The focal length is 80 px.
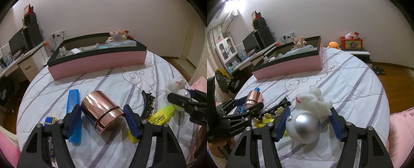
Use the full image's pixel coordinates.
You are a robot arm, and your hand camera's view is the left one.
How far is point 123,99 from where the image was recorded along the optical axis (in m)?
0.142

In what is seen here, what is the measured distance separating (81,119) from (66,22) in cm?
133.0

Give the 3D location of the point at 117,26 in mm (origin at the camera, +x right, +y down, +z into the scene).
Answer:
(268, -979, 1039)

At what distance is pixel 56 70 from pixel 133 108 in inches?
7.61

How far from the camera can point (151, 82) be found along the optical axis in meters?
0.162

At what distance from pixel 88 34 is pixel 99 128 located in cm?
132.5

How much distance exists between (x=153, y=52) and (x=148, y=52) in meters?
1.763

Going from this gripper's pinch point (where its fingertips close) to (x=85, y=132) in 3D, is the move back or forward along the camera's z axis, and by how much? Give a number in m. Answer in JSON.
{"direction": "back", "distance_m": 0.027}

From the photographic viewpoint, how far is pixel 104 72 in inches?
7.91

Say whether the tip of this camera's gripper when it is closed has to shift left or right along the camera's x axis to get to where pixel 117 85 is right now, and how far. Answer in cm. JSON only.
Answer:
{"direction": "right", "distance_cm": 3.4}

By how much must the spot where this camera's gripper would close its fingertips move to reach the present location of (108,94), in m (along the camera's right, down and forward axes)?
(0.014, -0.016, 0.021)

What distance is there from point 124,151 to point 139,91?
0.117m

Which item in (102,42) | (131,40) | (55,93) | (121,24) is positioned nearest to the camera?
(55,93)

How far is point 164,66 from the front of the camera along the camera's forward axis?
0.667 feet

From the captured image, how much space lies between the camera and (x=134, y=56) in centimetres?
19.5

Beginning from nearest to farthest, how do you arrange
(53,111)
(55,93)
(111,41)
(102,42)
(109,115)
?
(109,115) → (53,111) → (55,93) → (111,41) → (102,42)

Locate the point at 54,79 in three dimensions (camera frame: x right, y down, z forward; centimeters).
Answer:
(-12.9, -1.5, 19.2)

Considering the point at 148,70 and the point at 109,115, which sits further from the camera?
the point at 148,70

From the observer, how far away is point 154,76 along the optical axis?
0.573ft

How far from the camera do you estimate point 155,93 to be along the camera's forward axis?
0.465ft

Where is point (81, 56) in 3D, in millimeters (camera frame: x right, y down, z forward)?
(-46, -66, 170)

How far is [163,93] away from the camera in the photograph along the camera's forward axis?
0.137m

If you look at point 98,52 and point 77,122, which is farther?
point 98,52

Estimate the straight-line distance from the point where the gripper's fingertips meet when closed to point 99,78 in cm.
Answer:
7.3

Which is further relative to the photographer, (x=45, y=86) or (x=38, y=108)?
(x=45, y=86)

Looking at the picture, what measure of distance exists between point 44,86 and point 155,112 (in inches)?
10.59

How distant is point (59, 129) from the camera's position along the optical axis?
0.194ft
